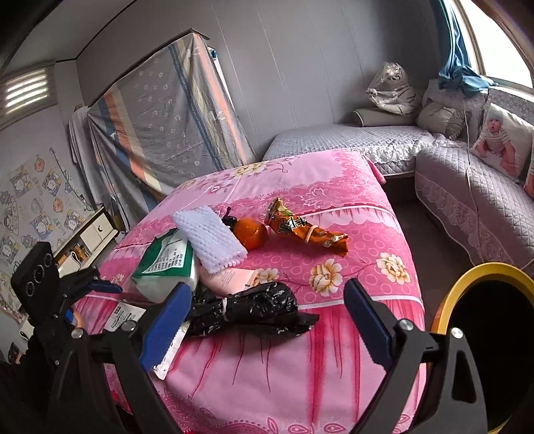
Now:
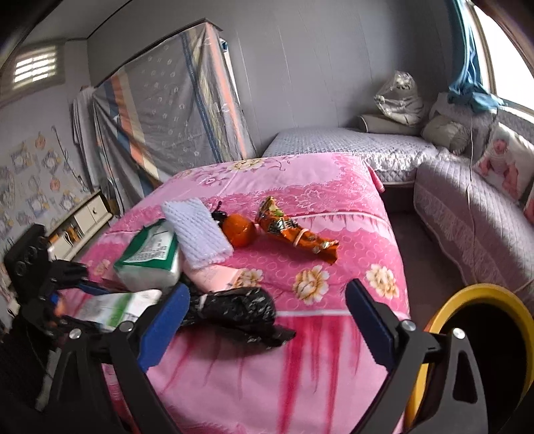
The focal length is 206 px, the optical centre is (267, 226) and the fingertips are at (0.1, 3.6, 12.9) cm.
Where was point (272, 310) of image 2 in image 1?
[293, 300]
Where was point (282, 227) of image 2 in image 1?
[293, 225]
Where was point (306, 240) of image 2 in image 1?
[317, 236]
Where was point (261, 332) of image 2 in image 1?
[286, 322]
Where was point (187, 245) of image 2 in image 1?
[202, 252]
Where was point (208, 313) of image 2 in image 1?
[233, 316]
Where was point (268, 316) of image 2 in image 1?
[291, 307]
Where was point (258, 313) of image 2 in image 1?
[281, 305]
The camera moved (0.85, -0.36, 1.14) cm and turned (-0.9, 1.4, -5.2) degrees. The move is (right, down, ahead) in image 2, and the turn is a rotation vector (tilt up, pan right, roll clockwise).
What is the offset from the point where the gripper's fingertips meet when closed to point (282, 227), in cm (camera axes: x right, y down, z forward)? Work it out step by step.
Same point in image 1: (293, 225)
Lens distortion: small
With the camera's turn undone = (293, 225) rotated by (0.9, -1.4, 5.2) degrees = (288, 224)
Shift in x = 288 - 282 = 6 px, too small to triangulate
Depth ≈ 28.5 cm
Right of the camera ≈ 2.2 cm
Down from the camera ≈ 0.0 cm
Offset = (right, down, depth) - fingertips = (2.2, 0.0, 28.5) - (0.1, 3.6, 12.9) = (2.1, -3.6, 15.6) cm
Is that point where the fingertips would close? no
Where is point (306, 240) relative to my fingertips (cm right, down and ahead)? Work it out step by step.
Same point in image 1: (317, 236)
Lens distortion: small
With the camera's turn undone = (317, 236) rotated by (0.9, -1.4, 5.2) degrees = (311, 237)
Shift in x = 311 - 306 = 5 px, too small to triangulate
Depth ≈ 26.6 cm
Right of the camera ≈ 5.2 cm
Down from the camera ≈ 1.8 cm
Offset = (right, down, depth) - fingertips = (5.2, 1.8, 26.6) - (0.1, 3.6, 12.9) = (5.1, -1.8, 13.7) cm
Is that point where the fingertips would close? no
